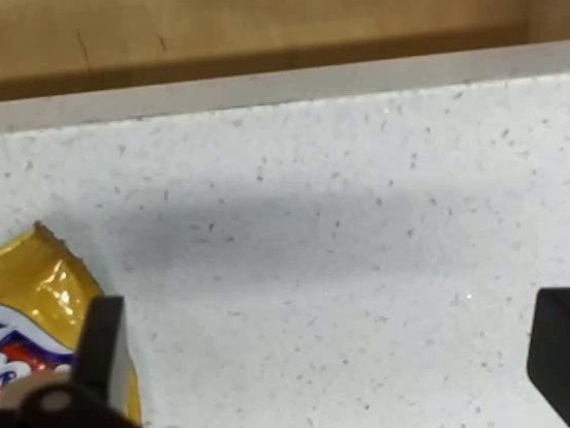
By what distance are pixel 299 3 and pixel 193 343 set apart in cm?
18.9

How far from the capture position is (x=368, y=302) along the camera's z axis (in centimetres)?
27.9

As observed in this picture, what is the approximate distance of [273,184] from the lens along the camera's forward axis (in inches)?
9.99

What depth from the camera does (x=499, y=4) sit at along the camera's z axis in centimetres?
39.3

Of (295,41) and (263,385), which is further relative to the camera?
(295,41)

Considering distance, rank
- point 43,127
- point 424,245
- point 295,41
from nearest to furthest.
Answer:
1. point 43,127
2. point 424,245
3. point 295,41

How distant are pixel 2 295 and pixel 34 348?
0.066 feet

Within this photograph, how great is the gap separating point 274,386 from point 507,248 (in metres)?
0.098

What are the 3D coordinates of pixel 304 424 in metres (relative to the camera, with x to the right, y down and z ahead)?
(0.007, 0.083, 0.300)

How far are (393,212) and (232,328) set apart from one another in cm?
7.1

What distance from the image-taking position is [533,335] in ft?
0.555

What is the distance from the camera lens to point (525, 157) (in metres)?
0.264

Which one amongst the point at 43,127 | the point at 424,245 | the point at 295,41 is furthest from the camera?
the point at 295,41

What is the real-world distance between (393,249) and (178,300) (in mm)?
78

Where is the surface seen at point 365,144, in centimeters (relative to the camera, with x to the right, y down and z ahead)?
(2.5, -2.3, 25.3)

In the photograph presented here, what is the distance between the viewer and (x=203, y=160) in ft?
0.808

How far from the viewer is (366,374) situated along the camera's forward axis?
0.293m

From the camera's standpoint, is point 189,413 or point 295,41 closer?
point 189,413

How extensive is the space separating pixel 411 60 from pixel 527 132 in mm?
45

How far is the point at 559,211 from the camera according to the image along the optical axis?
0.273 meters

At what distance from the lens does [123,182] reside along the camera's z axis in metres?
0.245

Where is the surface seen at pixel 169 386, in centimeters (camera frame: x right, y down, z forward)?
(-4.4, 6.6, 28.5)
